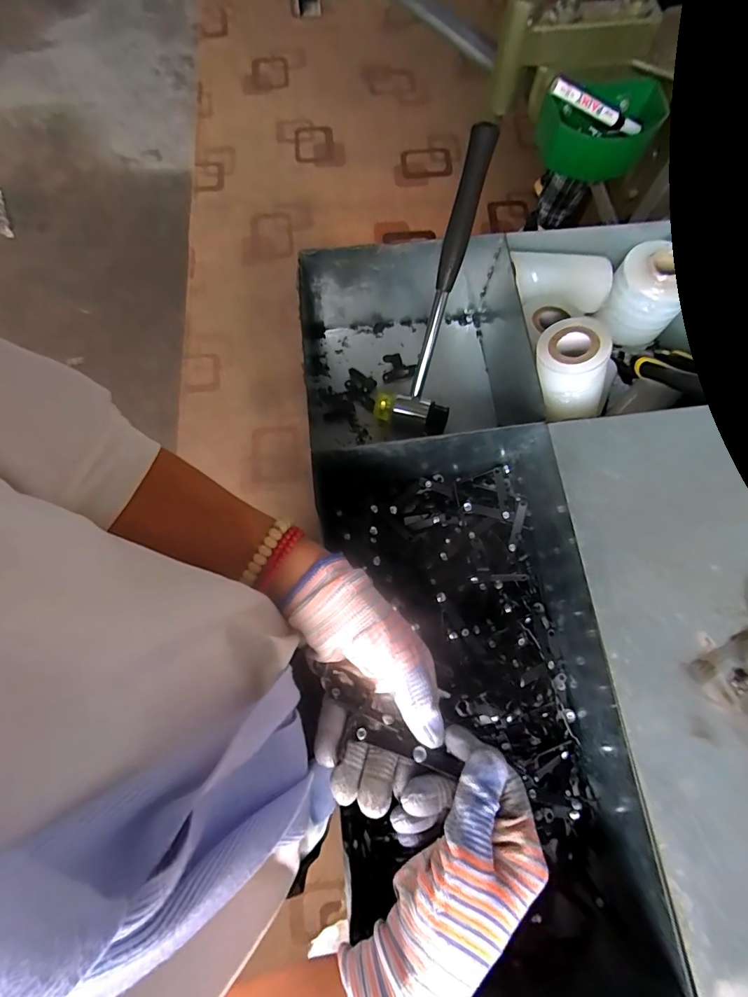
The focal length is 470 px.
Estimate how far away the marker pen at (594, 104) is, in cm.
57.9
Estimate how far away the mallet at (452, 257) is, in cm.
45.7
